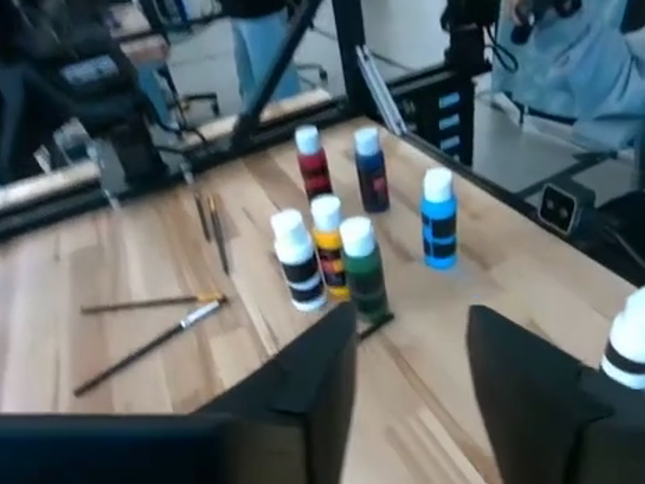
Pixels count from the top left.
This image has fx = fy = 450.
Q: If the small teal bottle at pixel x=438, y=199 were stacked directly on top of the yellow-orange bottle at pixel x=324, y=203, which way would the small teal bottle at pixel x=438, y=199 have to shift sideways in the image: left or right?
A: Left
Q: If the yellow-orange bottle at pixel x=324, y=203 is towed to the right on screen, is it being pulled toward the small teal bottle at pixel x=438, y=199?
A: Yes
